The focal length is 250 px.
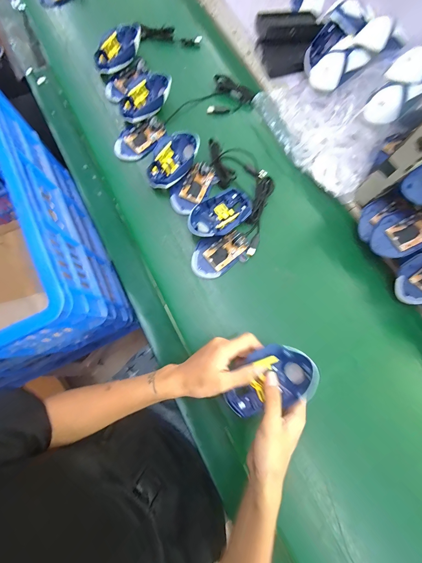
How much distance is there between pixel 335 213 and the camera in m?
0.512

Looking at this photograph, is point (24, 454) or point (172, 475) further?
point (172, 475)

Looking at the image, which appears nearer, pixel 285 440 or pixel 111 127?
pixel 285 440

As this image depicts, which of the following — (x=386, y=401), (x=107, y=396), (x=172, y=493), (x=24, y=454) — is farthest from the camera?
(x=386, y=401)

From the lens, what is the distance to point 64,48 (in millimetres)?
567

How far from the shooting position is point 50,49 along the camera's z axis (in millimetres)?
563

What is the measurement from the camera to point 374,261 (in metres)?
0.473

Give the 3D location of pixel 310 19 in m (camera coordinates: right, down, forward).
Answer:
(0.228, -0.597, 0.562)

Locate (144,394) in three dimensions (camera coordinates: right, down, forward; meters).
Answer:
(-0.093, 0.157, 0.342)

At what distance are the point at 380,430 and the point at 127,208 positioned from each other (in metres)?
0.785

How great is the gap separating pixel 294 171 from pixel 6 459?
2.047 feet

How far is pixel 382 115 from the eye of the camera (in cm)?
45.8

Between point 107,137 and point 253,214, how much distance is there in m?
0.340

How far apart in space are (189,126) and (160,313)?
397 millimetres

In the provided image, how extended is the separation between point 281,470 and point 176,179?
0.476 m

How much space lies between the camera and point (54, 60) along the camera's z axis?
0.557m

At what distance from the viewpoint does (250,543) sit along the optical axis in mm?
287

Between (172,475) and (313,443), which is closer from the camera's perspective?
(172,475)

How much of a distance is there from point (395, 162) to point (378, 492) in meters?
0.670

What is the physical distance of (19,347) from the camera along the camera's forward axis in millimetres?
368

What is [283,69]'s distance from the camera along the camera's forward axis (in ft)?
1.776

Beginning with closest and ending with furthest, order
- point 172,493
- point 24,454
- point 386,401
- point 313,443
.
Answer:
point 24,454 → point 172,493 → point 386,401 → point 313,443

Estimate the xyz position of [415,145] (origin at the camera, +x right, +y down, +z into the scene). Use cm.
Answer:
(28.5, -19.0, 34.3)
